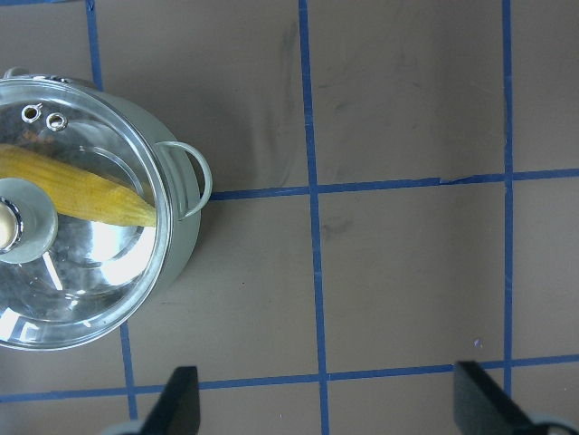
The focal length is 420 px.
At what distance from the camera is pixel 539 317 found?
0.53 m

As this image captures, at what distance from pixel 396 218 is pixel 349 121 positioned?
131mm

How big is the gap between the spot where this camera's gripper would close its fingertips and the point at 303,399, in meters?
0.42

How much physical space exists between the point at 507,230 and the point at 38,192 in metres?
0.51

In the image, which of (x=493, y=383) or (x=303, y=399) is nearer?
(x=493, y=383)

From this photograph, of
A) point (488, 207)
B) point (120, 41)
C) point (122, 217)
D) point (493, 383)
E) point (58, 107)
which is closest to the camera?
point (493, 383)

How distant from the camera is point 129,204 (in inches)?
16.55

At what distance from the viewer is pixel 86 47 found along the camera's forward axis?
1.573 ft

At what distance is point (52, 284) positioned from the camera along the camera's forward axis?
0.45 m

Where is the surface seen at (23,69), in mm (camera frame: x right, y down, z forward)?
(-312, -167, 478)

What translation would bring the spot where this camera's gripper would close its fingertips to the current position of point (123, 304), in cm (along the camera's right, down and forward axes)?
(-16.9, 2.3, 22.5)

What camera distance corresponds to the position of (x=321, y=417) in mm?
542

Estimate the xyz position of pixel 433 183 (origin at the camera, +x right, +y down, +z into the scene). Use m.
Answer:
(0.169, -0.038, 0.507)

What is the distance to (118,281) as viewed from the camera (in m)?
0.45

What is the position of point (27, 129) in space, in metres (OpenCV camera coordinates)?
(-0.259, -0.083, 0.403)

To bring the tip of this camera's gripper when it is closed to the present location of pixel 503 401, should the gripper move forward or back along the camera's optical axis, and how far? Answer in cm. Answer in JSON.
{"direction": "back", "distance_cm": 4.3}

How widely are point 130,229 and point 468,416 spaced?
39.2 centimetres

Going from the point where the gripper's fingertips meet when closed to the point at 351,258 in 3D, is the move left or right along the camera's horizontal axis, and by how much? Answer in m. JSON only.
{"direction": "right", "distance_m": 0.059}

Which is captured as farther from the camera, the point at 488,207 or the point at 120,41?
the point at 488,207

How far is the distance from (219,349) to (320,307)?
0.454ft

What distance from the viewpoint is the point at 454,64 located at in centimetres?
49.1

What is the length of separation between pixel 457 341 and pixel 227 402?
304 mm

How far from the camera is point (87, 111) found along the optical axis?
0.37 metres

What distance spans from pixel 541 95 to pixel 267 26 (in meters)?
0.34

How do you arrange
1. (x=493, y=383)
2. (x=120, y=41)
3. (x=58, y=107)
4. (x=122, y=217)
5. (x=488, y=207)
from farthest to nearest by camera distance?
(x=488, y=207) > (x=120, y=41) > (x=122, y=217) > (x=58, y=107) > (x=493, y=383)

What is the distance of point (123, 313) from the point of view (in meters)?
0.38

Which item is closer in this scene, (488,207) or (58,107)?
(58,107)
